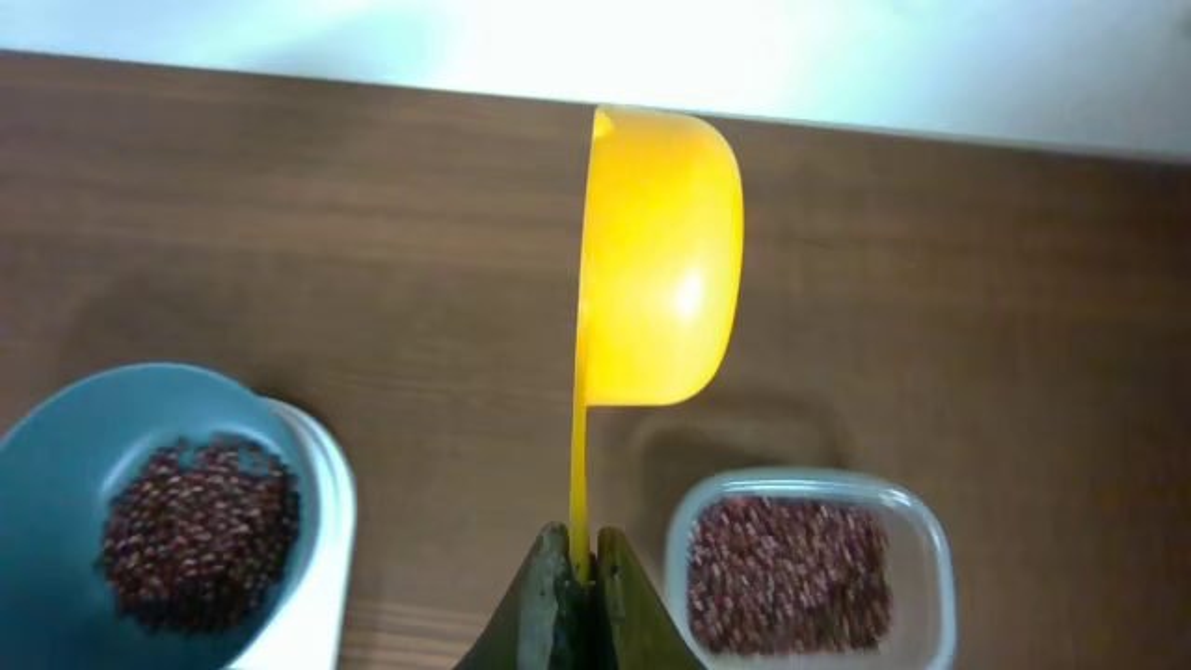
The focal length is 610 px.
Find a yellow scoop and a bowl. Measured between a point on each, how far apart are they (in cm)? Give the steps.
Yellow scoop: at (646, 356), depth ≈ 10.8 cm
Bowl: at (899, 514), depth ≈ 35.8 cm
Difference across the image ≈ 20.3 cm
Depth difference = 35.8 - 10.8 = 25.0 cm
Straight-line distance = √(difference across the image² + depth difference²) = √(20.3² + 25.0²) = 32.2 cm
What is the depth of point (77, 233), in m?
0.44
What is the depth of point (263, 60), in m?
0.47
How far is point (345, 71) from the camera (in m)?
0.47
